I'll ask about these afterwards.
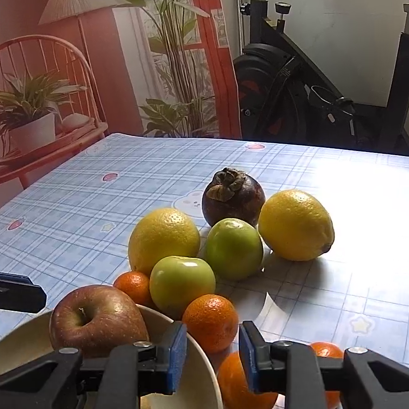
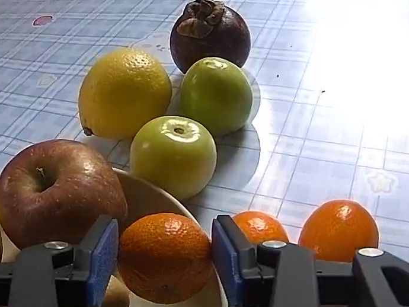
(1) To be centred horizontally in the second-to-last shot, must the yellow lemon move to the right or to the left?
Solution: left
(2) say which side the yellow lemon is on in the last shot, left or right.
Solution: left
